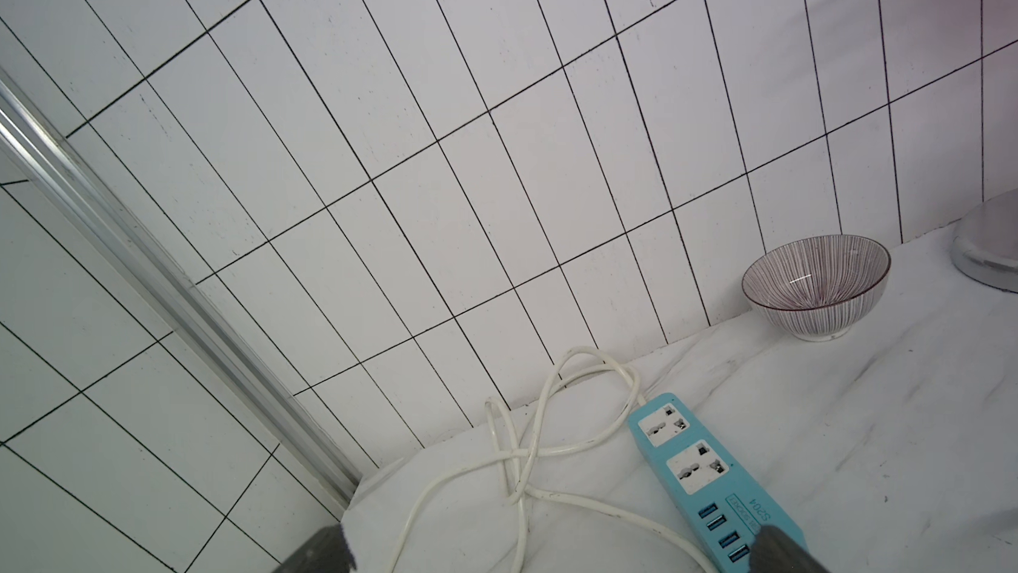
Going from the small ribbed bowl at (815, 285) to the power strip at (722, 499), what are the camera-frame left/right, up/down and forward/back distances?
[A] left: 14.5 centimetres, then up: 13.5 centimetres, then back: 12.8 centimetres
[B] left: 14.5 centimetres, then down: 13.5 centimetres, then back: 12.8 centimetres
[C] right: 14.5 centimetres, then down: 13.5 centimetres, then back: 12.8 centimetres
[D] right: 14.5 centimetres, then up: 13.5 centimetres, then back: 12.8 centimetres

B

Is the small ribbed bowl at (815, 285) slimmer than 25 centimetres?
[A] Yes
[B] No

A

